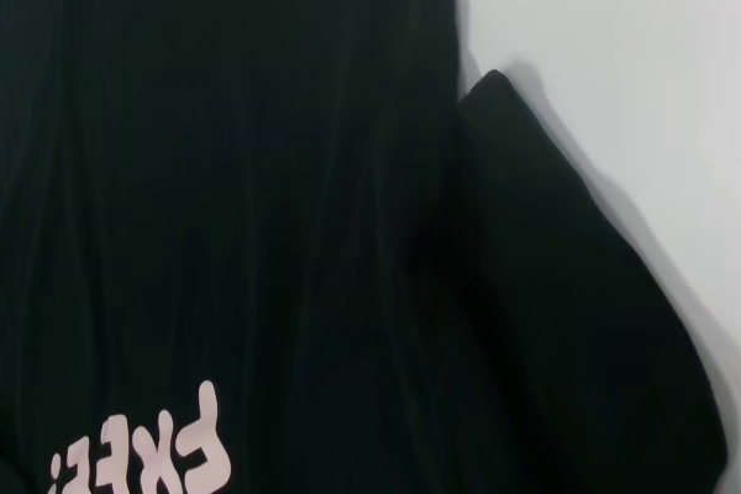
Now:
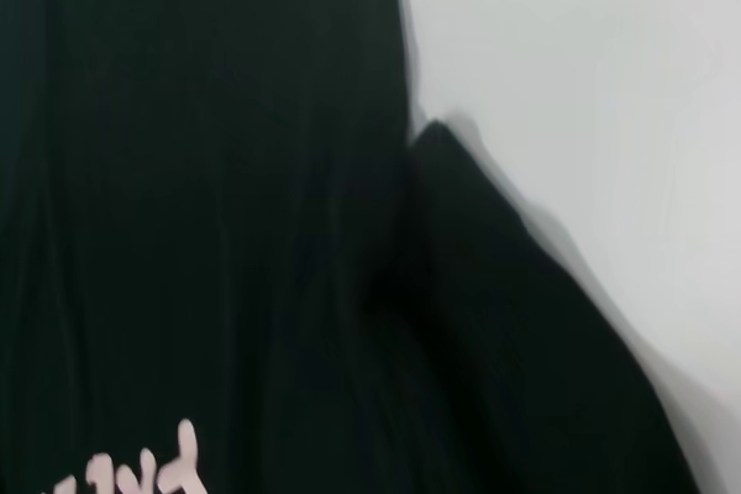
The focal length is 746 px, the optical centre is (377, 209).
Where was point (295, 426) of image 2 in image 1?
[325, 393]
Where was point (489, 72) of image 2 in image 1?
[553, 19]
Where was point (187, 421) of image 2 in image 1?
[208, 383]
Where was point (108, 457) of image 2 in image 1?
[124, 418]
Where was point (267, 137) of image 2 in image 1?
[302, 89]
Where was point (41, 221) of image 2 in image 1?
[58, 175]
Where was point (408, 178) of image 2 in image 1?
[457, 133]
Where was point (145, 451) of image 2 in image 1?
[163, 413]
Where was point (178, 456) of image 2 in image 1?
[198, 418]
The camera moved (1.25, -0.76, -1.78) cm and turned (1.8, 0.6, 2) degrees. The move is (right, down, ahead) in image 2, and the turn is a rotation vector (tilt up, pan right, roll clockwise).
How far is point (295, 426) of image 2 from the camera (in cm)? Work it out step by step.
Same point in image 1: (325, 393)
Lens distortion: small
Corrected for the turn = (325, 393) rotated by (-1.8, -0.6, -2) degrees = (324, 420)
Parallax in x = 324 - 295 = 29 px
Pixels from centre = 324 - 377 = -53 px
Depth = (focal length · move right - pixels from centre · move ahead) / parallax = (746 · 1.25 - (-53) · (-1.78)) / 29 = (932.5 - 94.34) / 29 = 838.16 / 29 = 28.9 cm
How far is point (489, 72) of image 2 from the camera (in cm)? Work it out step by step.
Same point in image 1: (553, 19)
Lens distortion: small
Corrected for the turn = (553, 19) rotated by (-1.8, -0.6, -2) degrees = (537, 38)
Parallax in x = 537 - 489 = 48 px
Pixels from centre = 537 - 377 = 160 px
Depth = (focal length · move right - pixels from centre · move ahead) / parallax = (746 · 1.25 - 160 · (-1.78)) / 48 = (932.5 - (-284.8)) / 48 = 1217.3 / 48 = 25.4 cm
